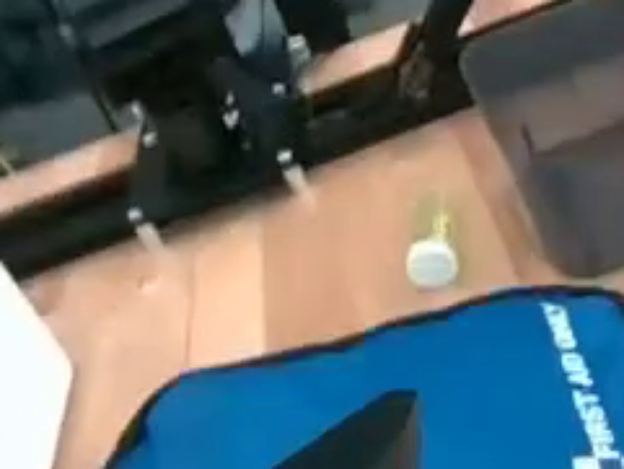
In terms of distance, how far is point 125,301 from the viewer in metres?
0.556

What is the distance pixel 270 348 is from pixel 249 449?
13.8cm

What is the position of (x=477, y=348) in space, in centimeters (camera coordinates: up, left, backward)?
(-4.5, -6.6, -32.8)

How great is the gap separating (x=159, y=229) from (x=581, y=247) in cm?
31.0

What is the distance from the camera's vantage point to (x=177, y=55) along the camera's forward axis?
53.0 cm

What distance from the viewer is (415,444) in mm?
96

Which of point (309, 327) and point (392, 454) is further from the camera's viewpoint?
point (309, 327)

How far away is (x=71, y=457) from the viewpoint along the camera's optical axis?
460mm

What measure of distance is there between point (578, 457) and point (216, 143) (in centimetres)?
37.1

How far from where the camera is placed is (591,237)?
1.279 feet

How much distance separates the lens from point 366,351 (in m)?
0.351

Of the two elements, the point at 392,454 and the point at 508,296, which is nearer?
the point at 392,454

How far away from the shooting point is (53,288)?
0.597 metres

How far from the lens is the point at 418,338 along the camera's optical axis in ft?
1.139

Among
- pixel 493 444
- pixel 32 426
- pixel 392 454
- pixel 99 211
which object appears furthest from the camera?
pixel 99 211

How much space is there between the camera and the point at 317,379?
0.347m

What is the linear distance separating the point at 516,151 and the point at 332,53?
29.2cm

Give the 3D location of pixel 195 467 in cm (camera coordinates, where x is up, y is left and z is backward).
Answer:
(-9.0, 4.3, -33.6)

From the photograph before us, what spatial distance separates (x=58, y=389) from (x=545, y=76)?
329mm

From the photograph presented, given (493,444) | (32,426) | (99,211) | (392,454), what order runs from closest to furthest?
(392,454)
(493,444)
(32,426)
(99,211)

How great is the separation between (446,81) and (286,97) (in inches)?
4.42

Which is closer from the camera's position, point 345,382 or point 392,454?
point 392,454

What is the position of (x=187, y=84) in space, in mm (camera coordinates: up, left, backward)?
(93, 73, -557)
